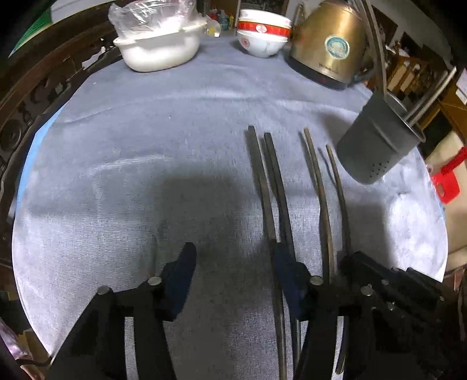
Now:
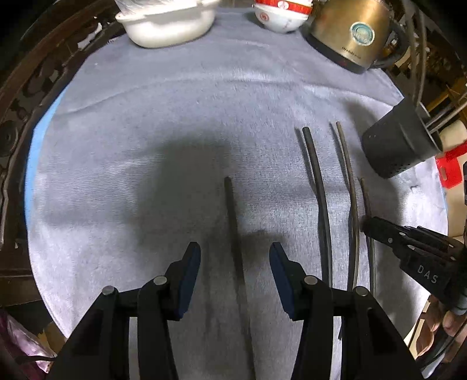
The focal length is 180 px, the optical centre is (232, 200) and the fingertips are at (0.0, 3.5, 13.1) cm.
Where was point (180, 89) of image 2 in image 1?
[160, 107]
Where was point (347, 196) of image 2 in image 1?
[316, 200]
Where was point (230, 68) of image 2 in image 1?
[205, 88]
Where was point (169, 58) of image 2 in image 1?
[154, 81]
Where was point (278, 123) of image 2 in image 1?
[242, 132]
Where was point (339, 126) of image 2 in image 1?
[307, 132]
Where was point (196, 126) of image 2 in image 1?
[170, 137]
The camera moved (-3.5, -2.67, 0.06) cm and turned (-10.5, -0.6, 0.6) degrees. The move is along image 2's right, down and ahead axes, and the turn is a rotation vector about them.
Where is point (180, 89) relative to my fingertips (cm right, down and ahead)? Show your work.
Match in image 1: (160, 107)
Lens distortion: too large to triangulate
Estimated depth ≈ 17.2 cm
Right of the camera ≈ -6.0 cm
Down from the camera ≈ -12.8 cm
From the fingertips = (right, down, depth) − fingertips = (-6.0, -12.8, 17.2) − (0.0, 3.5, 13.1) = (-6.0, -16.3, 4.1) cm
Between the fingers? no
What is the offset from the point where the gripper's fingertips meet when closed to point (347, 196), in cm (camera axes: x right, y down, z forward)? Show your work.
Match in image 1: (316, 200)
Lens distortion: significant, but it mostly cancels in the depth
With the camera's turn undone = (316, 200) rotated by (10.5, 0.6, -0.6) degrees = (320, 166)
Shift in y = 166 − 196 = -30 px
Pixels from centre = 166 − 200 = -34 px
Depth = (focal length × move down − pixels from centre × move ahead) / shift = (180 × (-2.67) − (-34) × 0.06) / (-30) = (-480.6 − (-2.04)) / (-30) = -478.56 / (-30) = 16.0 cm
Right of the camera ≈ 12.0 cm
Down from the camera ≈ -0.4 cm
From the fingertips = (right, down, depth) − fingertips = (12.0, -0.4, 16.0) − (0.0, 3.5, 13.1) = (12.0, -3.9, 2.9) cm
Between the fingers? no
